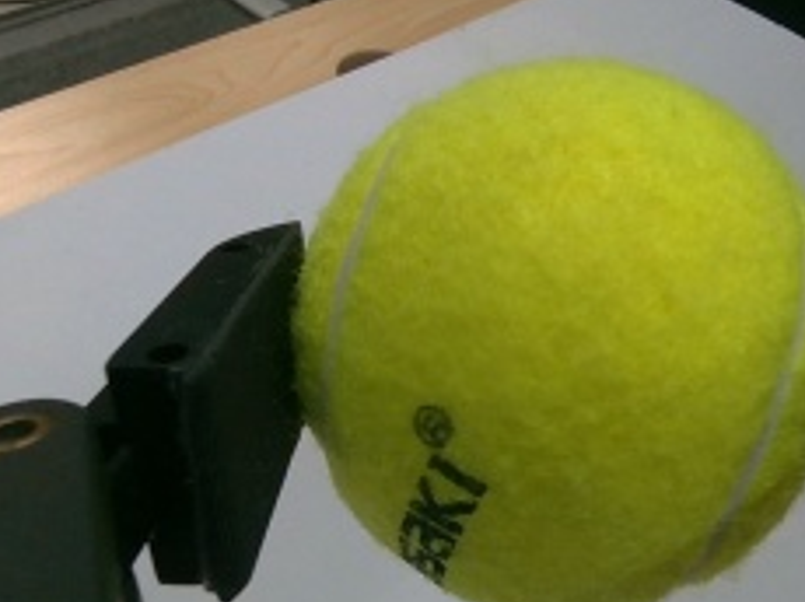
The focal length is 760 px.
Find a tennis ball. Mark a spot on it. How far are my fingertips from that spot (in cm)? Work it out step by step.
Where the fingertips would meet: at (544, 310), depth ≈ 10.8 cm
Tennis ball: at (568, 316), depth ≈ 6.1 cm
Ahead = object depth − fingertip depth = 6.1 − 10.8 = -4.7 cm
Right of the fingertips ≈ 0.0 cm
Down from the fingertips ≈ 0.3 cm
Straight-line distance = √(ahead² + right² + down²) = √((-4.7)² + 0.0² + 0.3²) = 4.7 cm
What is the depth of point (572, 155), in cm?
6.3
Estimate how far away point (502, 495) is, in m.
0.065
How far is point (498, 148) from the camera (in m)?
0.065
